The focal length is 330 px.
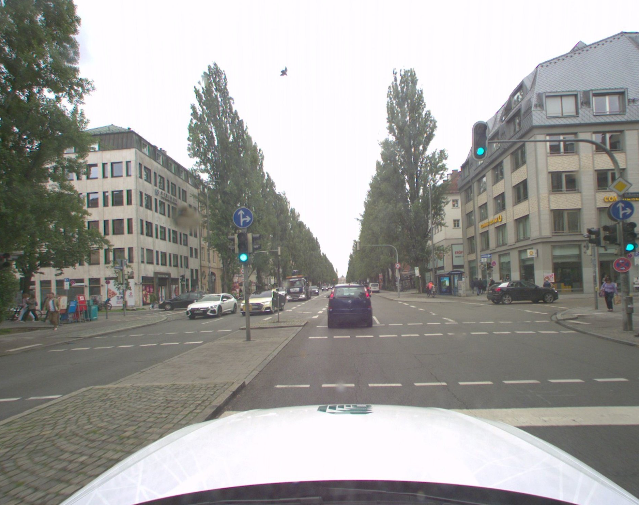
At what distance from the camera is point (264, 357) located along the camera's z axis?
23.7 ft

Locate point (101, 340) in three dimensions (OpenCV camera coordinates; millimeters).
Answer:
(-7765, 3174, 12191)

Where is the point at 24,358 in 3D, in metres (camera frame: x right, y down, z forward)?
(-8.13, 2.95, 9.52)

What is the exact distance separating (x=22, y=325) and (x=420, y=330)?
21.7m

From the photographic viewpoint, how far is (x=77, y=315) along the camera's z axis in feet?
67.2

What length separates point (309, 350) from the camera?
26.0 ft

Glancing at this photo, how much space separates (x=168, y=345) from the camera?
9.98 meters

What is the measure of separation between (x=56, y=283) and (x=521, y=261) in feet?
170

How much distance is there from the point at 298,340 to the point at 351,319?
251cm

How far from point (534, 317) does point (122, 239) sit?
41346 millimetres

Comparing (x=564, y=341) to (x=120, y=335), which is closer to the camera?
(x=564, y=341)

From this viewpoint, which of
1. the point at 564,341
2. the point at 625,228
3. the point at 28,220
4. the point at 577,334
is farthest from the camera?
the point at 625,228

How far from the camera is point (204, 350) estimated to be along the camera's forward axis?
872 cm

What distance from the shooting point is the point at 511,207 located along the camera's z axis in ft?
109

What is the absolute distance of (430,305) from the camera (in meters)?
22.9

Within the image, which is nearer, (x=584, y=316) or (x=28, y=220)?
(x=584, y=316)

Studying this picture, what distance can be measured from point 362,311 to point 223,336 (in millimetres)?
4822

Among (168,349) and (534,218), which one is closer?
(168,349)

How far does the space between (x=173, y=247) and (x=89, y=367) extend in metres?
43.0

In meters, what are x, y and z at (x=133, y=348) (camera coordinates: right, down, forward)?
(-5.35, 2.78, 9.76)

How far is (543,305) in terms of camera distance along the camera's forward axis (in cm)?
1857

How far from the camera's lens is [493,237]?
37211 mm

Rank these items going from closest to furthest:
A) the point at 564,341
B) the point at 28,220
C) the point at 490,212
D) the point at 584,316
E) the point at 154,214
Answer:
1. the point at 564,341
2. the point at 584,316
3. the point at 28,220
4. the point at 490,212
5. the point at 154,214
